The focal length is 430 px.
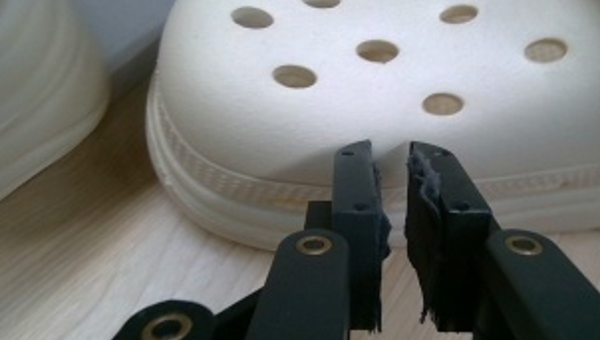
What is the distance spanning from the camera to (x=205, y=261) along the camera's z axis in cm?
14.6

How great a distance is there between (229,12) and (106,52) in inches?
2.35

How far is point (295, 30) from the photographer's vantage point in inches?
5.20

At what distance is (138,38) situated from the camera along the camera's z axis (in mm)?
171

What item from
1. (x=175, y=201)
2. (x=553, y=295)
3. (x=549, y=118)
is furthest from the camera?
(x=175, y=201)

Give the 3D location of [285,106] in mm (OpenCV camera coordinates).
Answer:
(-4, -16, 113)

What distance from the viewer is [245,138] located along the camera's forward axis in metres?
0.111

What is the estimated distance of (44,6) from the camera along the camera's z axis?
4.36 inches

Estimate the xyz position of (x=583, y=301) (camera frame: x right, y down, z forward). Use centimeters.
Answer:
(4.0, 1.8, 5.6)

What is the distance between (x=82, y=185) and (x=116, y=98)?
0.035m

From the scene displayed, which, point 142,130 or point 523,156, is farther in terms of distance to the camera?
point 142,130

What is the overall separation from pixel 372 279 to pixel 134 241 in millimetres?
96

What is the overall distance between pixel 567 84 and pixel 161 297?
135 millimetres

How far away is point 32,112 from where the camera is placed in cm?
11.2

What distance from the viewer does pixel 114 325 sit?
0.137m

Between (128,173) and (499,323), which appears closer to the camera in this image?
(499,323)

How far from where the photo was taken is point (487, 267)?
7.0cm

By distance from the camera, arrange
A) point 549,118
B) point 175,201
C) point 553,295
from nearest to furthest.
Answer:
point 553,295, point 549,118, point 175,201

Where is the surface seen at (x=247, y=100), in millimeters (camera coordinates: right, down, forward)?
(-13, -18, 114)

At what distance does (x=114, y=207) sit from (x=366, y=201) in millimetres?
104

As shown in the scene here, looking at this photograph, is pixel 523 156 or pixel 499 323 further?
pixel 523 156

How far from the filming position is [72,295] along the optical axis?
0.457ft

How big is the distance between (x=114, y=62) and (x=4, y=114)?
6.5cm
